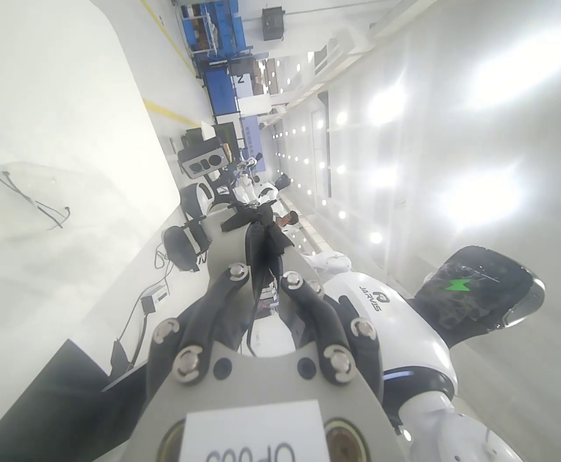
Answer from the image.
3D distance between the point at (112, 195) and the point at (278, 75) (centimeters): 769.6
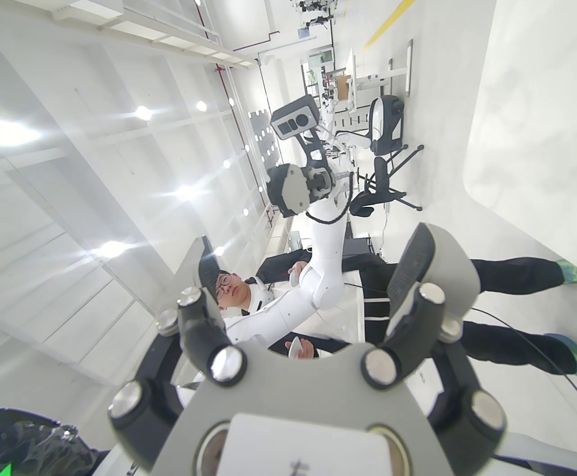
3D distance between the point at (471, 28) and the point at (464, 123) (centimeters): 53.8
